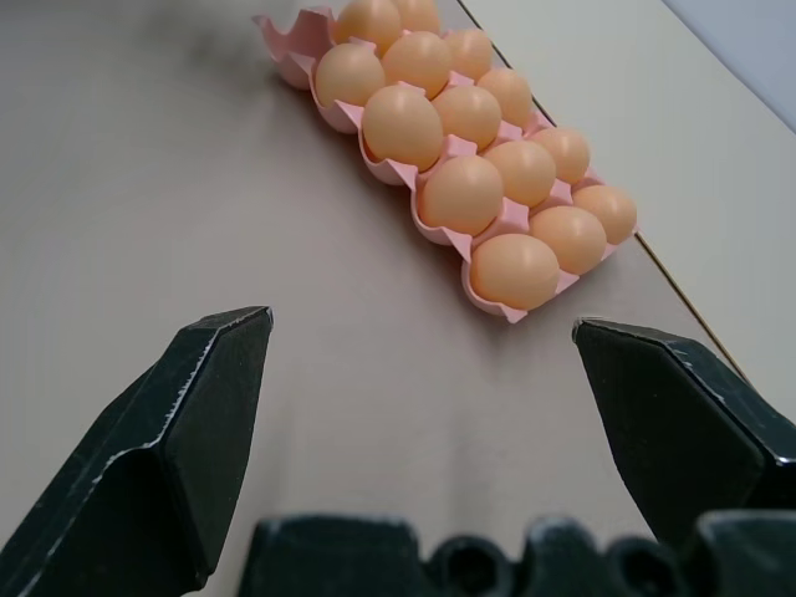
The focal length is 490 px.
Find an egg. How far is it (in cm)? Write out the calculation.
Location: (515, 273)
Opposite edges: (472, 259), (557, 280)
Apparent size = √((557 - 472)² + (280 - 259)²) = 88 px
Physical size ≈ 4.1 cm
Distance = focal length × physical size / apparent size = 490 × 4.1 / 88 = 22.8 cm
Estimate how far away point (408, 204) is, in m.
0.28
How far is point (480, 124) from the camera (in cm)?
27.4
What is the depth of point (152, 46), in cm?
27.7
